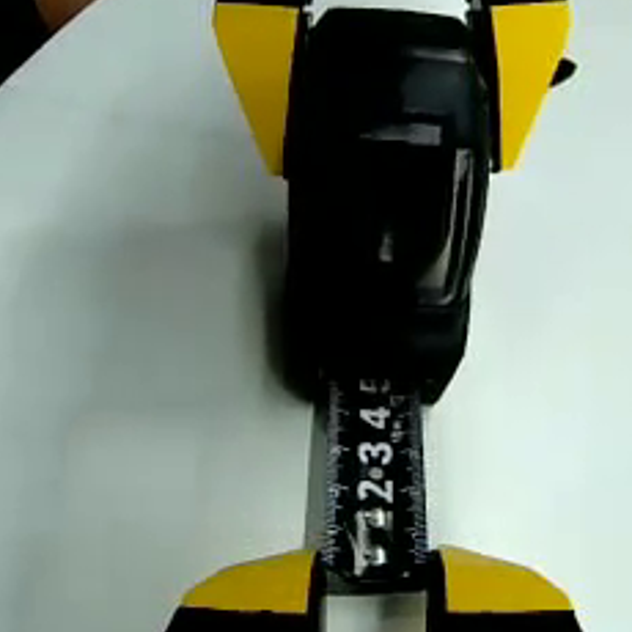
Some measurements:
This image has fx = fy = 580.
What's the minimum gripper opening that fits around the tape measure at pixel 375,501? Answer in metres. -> around 0.022 m
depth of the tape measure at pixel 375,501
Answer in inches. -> around 4.9 in
